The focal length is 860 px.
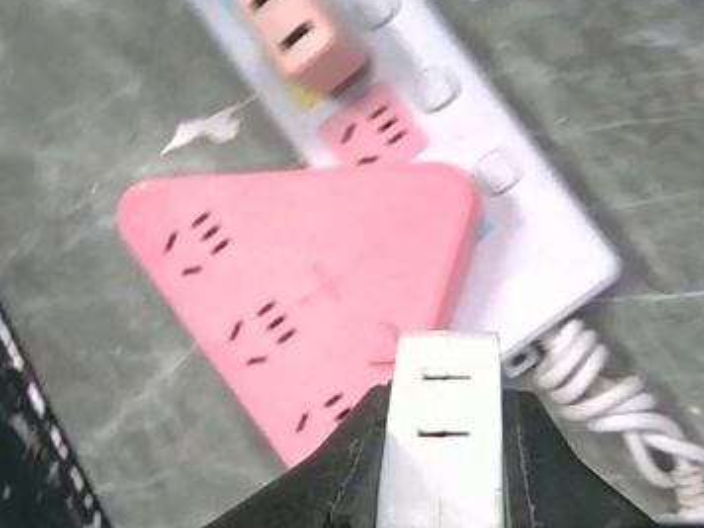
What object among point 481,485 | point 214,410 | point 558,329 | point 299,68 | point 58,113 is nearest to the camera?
point 481,485

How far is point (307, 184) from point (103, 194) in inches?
5.03

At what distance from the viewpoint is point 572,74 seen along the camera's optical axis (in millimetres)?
361

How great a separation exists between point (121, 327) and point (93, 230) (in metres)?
0.046

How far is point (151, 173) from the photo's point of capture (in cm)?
40.5

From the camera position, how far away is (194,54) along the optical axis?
403mm

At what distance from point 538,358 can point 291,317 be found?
97 mm

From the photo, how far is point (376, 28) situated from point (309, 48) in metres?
0.052

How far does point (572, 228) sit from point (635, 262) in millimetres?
42

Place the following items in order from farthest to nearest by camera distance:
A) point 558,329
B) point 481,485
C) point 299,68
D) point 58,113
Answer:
point 58,113 → point 558,329 → point 299,68 → point 481,485

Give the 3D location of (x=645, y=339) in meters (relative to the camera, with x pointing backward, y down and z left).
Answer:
(-0.347, 0.031, -0.124)

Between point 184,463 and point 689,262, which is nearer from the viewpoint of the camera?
point 689,262

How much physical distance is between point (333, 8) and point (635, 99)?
0.131 meters

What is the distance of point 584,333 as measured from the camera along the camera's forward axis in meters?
0.333

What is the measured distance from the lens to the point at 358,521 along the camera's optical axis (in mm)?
103

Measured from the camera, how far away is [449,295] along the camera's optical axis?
0.312 metres

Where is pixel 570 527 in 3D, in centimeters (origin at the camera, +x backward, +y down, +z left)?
(-8.3, 2.6, -2.2)

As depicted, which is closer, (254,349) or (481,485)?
(481,485)

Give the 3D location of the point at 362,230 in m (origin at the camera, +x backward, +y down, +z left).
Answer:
(-0.317, -0.012, -0.005)

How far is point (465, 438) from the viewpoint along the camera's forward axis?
0.397 feet

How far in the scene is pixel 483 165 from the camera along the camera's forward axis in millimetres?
338

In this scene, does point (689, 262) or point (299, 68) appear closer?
point (299, 68)

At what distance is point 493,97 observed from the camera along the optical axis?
0.340 meters
